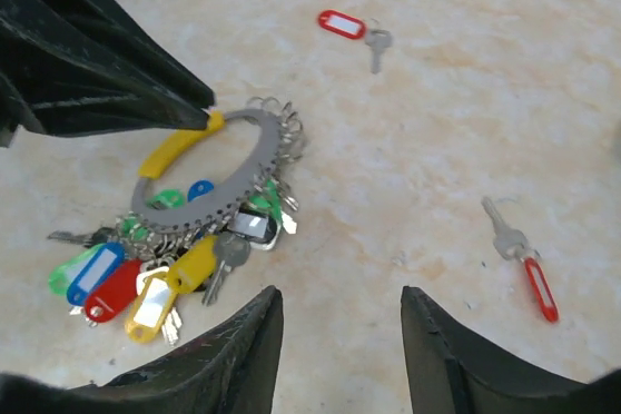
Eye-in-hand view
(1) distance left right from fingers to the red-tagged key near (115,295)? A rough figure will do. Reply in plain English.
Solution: The side-to-side move that centers the gripper on the red-tagged key near (115,295) is 0.15 metres left.
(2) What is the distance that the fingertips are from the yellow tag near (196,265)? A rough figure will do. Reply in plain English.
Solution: The yellow tag near (196,265) sits 0.17 metres from the gripper's fingertips.
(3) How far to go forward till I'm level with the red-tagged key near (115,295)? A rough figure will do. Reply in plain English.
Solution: The along-axis distance from the fingertips to the red-tagged key near (115,295) works out to 0.07 metres.
